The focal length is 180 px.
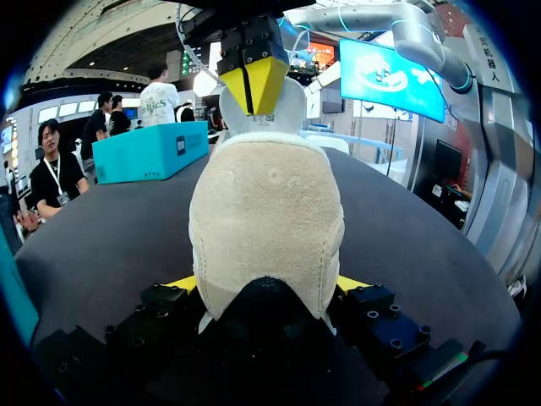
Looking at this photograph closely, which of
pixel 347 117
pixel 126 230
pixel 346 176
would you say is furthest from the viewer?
pixel 347 117

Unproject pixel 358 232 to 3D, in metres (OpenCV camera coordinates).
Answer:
(0.120, 0.033, 0.216)

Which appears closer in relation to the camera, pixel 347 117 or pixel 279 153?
pixel 279 153

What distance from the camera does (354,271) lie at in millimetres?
155

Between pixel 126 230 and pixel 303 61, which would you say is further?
pixel 303 61

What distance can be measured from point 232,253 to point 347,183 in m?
0.382

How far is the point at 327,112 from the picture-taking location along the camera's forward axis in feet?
17.238

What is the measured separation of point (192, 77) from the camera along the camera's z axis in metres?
4.421

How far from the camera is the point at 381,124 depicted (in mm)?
3076

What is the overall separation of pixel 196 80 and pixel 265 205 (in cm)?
616.5

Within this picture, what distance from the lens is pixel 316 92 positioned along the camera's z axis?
17.519 feet

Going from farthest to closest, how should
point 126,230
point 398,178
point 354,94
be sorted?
point 398,178 → point 354,94 → point 126,230

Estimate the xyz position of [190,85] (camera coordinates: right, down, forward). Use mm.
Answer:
(-2617, -4081, 4542)

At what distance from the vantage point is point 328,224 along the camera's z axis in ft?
0.236

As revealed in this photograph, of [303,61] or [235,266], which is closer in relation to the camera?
[235,266]

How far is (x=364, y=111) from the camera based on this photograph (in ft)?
11.645

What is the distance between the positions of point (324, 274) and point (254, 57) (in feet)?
0.410

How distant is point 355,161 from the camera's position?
0.658 m

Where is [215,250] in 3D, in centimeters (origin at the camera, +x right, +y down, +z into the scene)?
(-2.3, 1.8, 7.1)

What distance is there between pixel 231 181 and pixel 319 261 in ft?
0.163

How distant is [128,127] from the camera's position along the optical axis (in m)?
1.763

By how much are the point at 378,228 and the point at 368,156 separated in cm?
313.1

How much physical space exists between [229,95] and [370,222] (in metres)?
0.245
